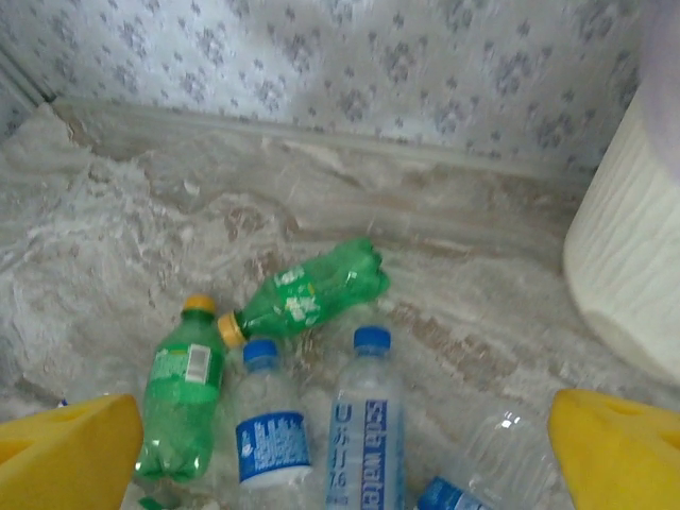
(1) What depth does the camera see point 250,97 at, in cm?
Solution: 55.1 centimeters
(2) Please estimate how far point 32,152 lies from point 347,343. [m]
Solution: 0.545 meters
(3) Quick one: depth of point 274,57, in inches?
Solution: 19.1 inches
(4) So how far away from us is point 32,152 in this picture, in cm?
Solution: 59.2 centimeters
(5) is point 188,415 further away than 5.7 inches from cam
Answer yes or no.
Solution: yes
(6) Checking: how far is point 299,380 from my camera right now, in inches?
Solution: 15.1 inches
